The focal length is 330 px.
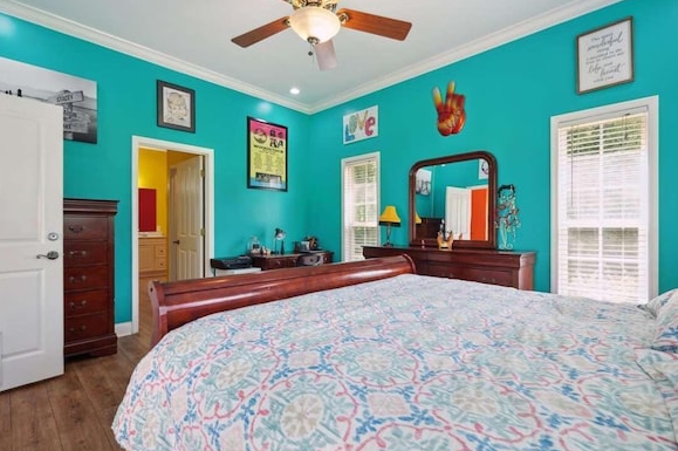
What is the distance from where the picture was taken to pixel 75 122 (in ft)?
10.3

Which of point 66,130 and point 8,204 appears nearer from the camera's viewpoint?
point 8,204

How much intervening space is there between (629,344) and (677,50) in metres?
2.72

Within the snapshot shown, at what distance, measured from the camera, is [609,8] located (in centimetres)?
275

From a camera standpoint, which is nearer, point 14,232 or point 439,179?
point 14,232

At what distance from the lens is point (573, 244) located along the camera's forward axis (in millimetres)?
2952

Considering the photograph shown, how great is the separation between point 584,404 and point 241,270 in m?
3.84

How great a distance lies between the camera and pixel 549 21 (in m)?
3.02

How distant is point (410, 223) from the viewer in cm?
401

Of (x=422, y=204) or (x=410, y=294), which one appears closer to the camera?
(x=410, y=294)

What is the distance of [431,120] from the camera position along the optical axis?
3.91 metres

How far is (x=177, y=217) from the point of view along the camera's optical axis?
196 inches

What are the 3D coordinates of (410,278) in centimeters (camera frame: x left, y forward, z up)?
(-49, 225, -36)

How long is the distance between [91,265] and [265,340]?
275 cm

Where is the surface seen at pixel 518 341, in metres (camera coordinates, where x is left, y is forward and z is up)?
(-0.61, 1.11, -0.39)

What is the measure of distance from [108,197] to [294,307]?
3008mm

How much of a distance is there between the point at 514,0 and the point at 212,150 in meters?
3.57

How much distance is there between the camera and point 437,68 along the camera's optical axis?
3.84m

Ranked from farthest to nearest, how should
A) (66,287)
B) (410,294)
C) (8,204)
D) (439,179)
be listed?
(439,179), (66,287), (8,204), (410,294)

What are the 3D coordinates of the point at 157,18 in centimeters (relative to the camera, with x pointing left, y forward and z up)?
(169, 303, 193)

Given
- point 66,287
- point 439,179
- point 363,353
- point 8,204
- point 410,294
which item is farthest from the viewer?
point 439,179

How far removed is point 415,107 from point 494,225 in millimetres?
1756

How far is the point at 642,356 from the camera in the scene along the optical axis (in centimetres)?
92
